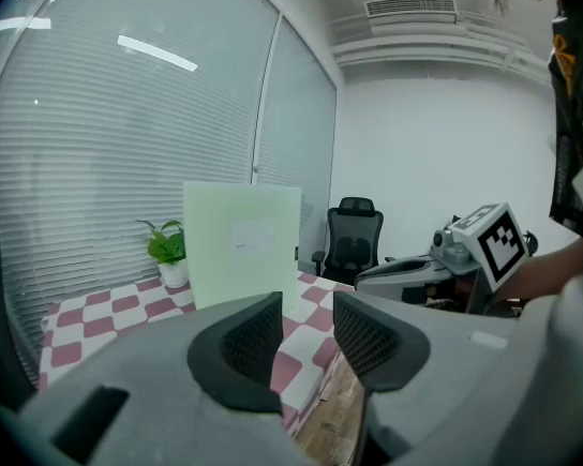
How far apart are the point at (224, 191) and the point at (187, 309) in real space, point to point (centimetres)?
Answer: around 35.5cm
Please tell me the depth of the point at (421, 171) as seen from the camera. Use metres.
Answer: around 1.309m
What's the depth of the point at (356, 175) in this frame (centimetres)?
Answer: around 164.8cm
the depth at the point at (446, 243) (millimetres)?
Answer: around 147mm
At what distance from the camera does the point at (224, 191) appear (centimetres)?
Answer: around 26.6cm
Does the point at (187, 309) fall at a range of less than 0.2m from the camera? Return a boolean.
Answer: false
